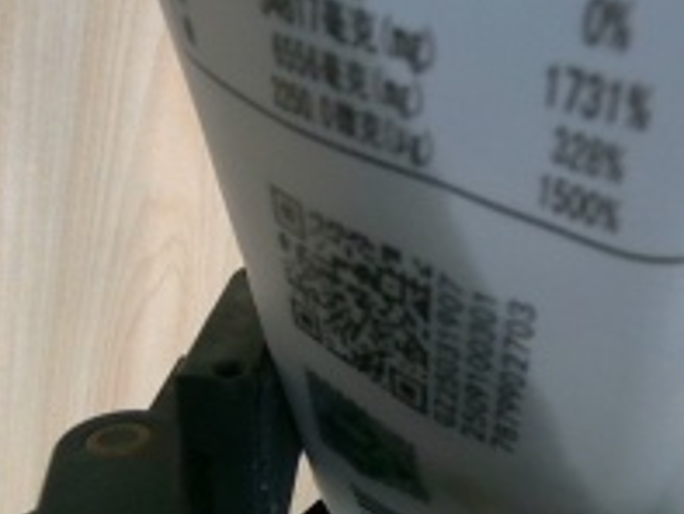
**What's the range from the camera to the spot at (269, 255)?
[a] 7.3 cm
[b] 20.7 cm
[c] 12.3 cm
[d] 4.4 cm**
a

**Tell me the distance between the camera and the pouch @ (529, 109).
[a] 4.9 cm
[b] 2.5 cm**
a

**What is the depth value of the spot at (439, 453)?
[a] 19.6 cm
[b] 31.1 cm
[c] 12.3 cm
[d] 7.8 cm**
d

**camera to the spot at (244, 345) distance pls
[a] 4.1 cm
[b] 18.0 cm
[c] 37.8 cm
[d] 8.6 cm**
d

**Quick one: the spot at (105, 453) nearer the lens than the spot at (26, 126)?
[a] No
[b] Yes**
b

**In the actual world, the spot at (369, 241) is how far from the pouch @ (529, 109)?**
1.9 cm

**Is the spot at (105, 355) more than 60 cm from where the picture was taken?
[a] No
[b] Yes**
a

